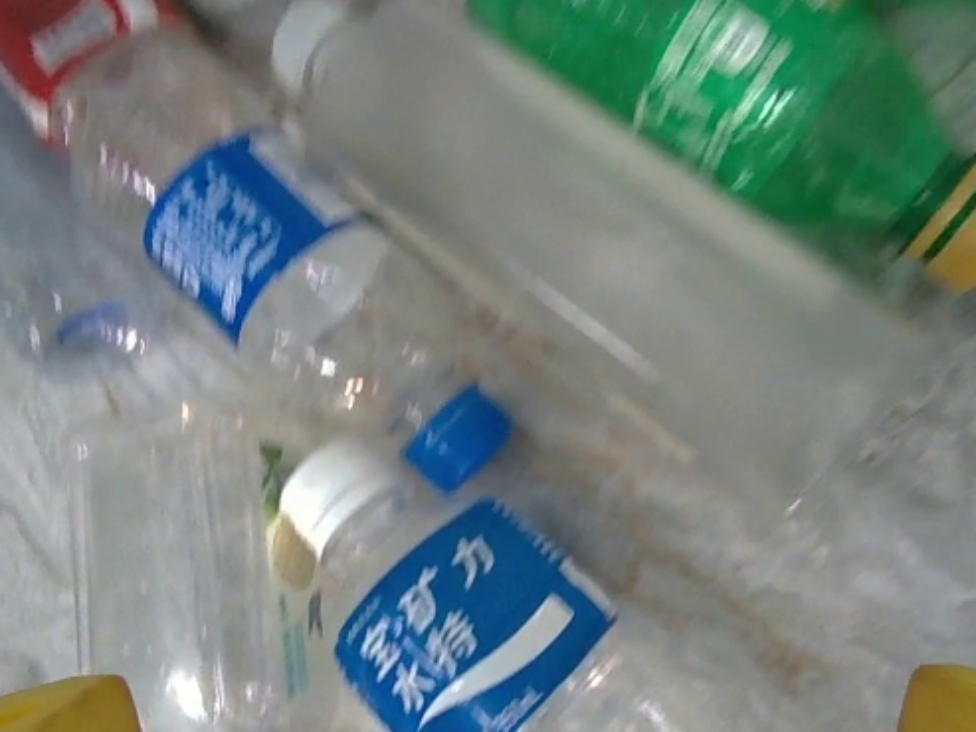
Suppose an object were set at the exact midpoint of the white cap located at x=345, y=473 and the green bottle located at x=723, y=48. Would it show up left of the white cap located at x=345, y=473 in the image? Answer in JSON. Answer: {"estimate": "no"}
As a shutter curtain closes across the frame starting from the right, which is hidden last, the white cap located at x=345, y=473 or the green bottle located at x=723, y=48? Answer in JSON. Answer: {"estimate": "the white cap"}
